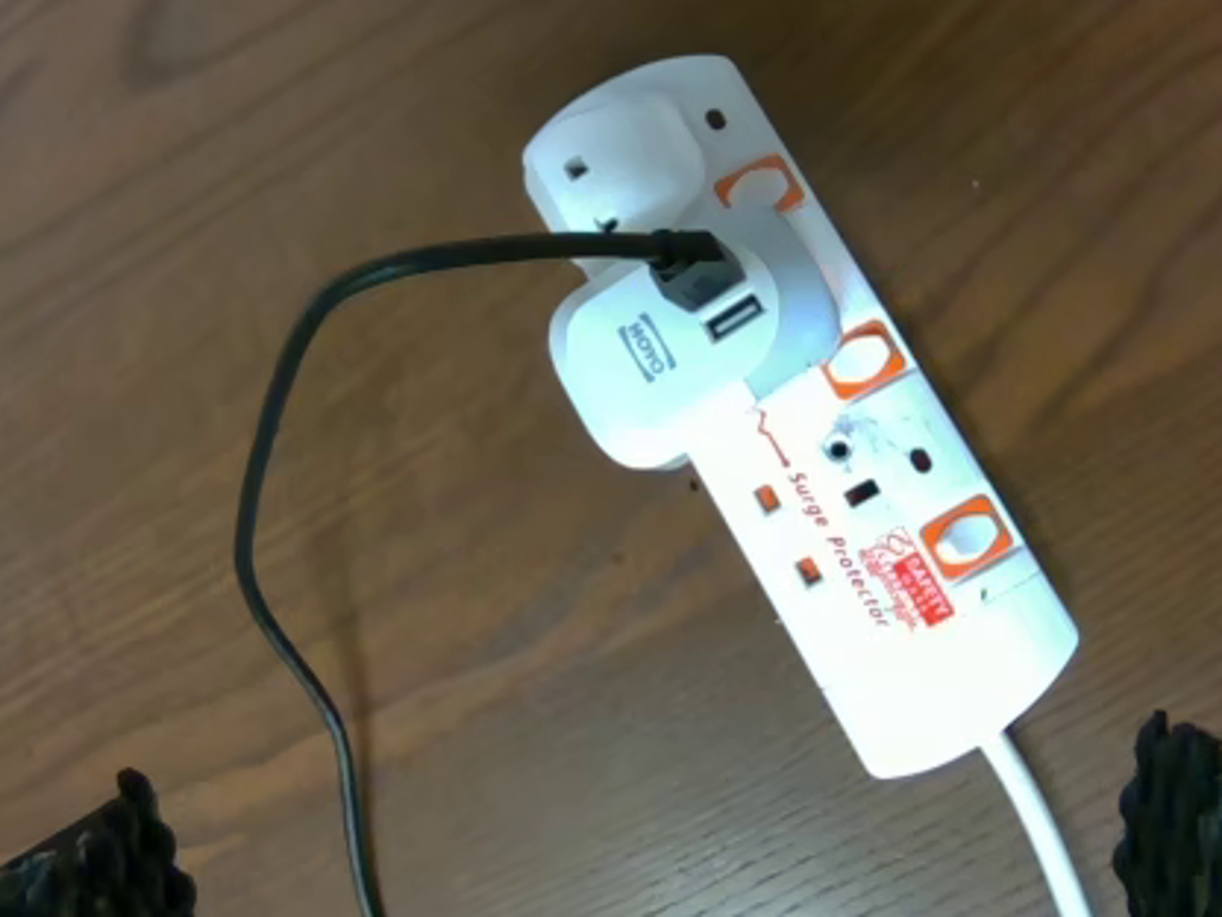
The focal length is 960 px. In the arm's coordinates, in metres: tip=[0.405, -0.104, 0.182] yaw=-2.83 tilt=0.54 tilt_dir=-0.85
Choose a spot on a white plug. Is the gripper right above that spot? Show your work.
White plug: pixel (662, 354)
Going straight down, the gripper lands at: (776, 667)
Gap right in the image ≈ -0.023 m
Gap up in the image ≈ 0.080 m
Image right, in the arm's axes = (cos(yaw), sin(yaw)) = (cos(-2.83), sin(-2.83)) = (-0.952, -0.307)
Image up, in the arm's axes = (-sin(yaw), cos(yaw)) = (0.307, -0.952)
Move = gap right × image right + gap up × image up = -0.023 × (-0.952, -0.307) + 0.080 × (0.307, -0.952) = (0.046, -0.069) m
New position = tip + move = (0.405, -0.104) + (0.046, -0.069) = (0.451, -0.173) m
Distance to move = √(0.046² + (-0.069)²) = 0.083 m
Lined up (within 0.02 m)? 0.083 ≥ 0.02, so no
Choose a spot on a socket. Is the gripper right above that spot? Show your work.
Socket: pixel (823, 439)
Going straight down, the gripper lands at: (776, 667)
Gap right in the image ≈ 0.014 m
Gap up in the image ≈ 0.064 m
Image right, in the arm's axes = (cos(yaw), sin(yaw)) = (cos(-2.83), sin(-2.83)) = (-0.952, -0.307)
Image up, in the arm's axes = (-sin(yaw), cos(yaw)) = (0.307, -0.952)
Move = gap right × image right + gap up × image up = 0.014 × (-0.952, -0.307) + 0.064 × (0.307, -0.952) = (0.006, -0.065) m
New position = tip + move = (0.405, -0.104) + (0.006, -0.065) = (0.411, -0.169) m
Distance to move = √(0.006² + (-0.065)²) = 0.065 m
Lined up (within 0.02 m)? 0.065 ≥ 0.02, so no
